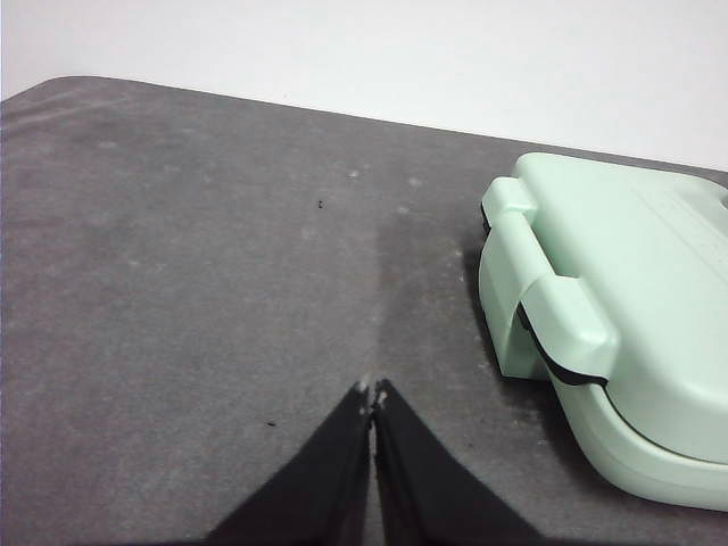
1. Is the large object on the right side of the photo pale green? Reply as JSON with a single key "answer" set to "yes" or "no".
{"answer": "yes"}
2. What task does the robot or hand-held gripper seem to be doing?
It may be about to open or handle the closed pale green appliance, though no contact has been made yet.
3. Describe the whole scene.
A rounded, pale green object that looks like a closed hinged appliance sits on the right side of a dark grey surface. The rest of the surface is mostly bare apart from a couple of tiny dark specks, and a plain whitish background shows along the top. A blurry dark shape, probably part of the gripper, pokes in from the bottom edge.
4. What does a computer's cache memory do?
It keeps frequently used data close to the processor so it can be fetched more quickly.
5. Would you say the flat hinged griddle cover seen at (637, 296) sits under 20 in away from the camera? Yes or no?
yes
